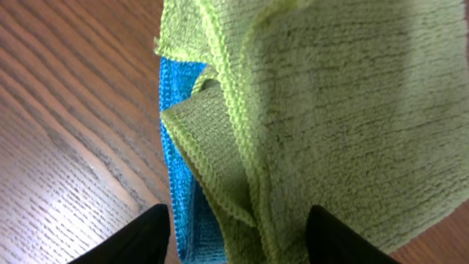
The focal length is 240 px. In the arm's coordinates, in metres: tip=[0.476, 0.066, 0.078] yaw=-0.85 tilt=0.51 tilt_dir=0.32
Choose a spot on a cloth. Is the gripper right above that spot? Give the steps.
Cloth: at (199, 238)
Spot straight below the gripper: (233, 216)
Gap right in the picture ≈ -0.012 m
Gap up in the picture ≈ -0.016 m
Picture right, in the arm's axes = (cos(yaw), sin(yaw)) = (cos(-0.85), sin(-0.85)) = (0.660, -0.751)
Picture up, in the arm's axes = (-sin(yaw), cos(yaw)) = (0.751, 0.660)
Move = gap right × picture right + gap up × picture up = -0.012 × (0.660, -0.751) + (-0.016) × (0.751, 0.660) = (-0.020, -0.002) m
Goal = tip + move = (0.476, 0.066) + (-0.020, -0.002) = (0.456, 0.064) m
Length of the move = √((-0.020)² + (-0.002)²) = 0.02010 m
Lined up (within 0.02 m)? 0.02010 ≥ 0.02, so no
